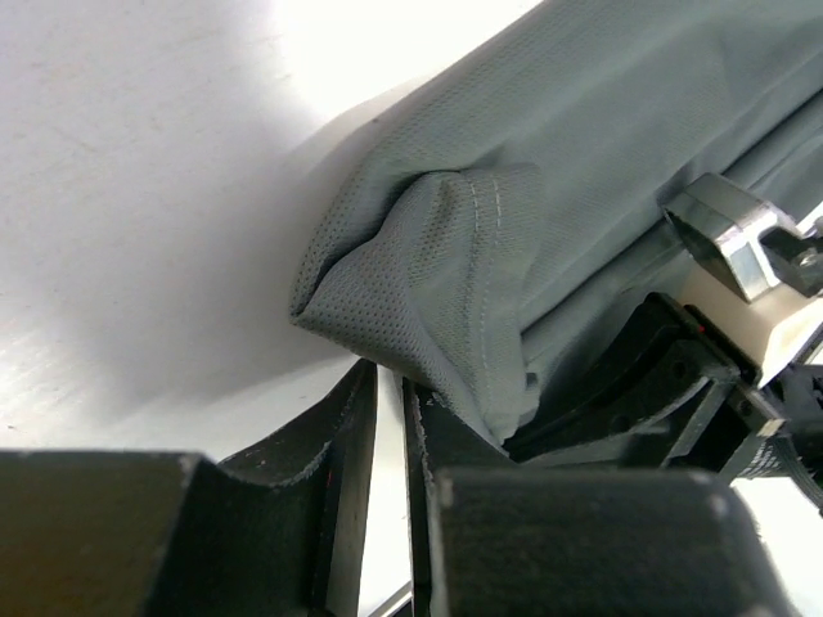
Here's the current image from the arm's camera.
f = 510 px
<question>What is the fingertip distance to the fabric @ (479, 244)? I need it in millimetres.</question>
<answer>Close to 45 mm.</answer>
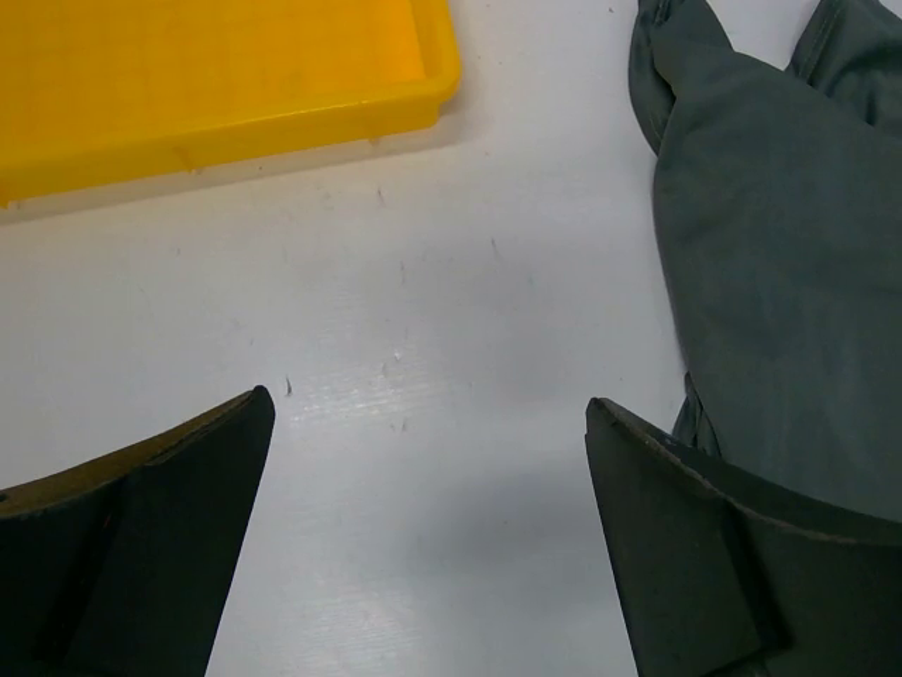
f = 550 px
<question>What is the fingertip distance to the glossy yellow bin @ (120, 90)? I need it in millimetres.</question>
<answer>Close to 385 mm.</answer>
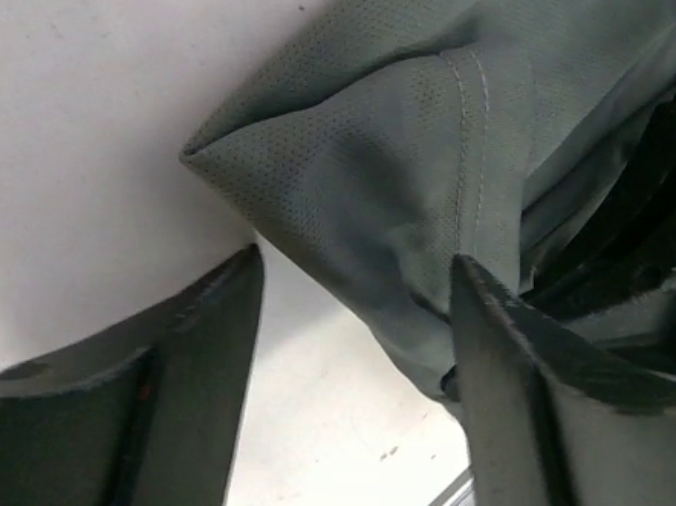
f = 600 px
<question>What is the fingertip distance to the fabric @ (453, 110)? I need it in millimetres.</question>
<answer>Close to 45 mm.</answer>
